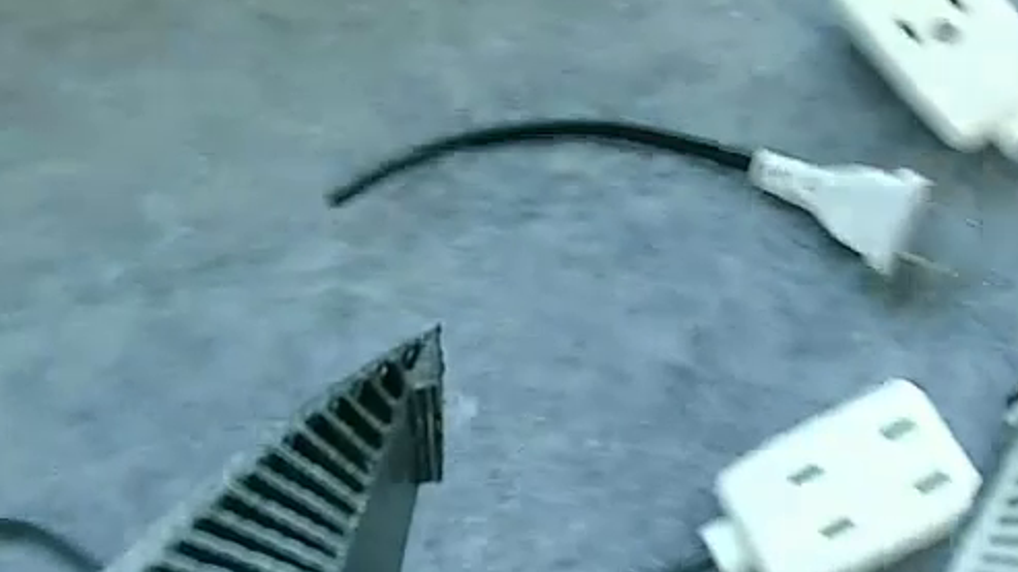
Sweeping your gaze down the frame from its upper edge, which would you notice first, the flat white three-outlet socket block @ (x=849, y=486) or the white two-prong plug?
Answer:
the white two-prong plug
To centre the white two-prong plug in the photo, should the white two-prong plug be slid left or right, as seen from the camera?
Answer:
left
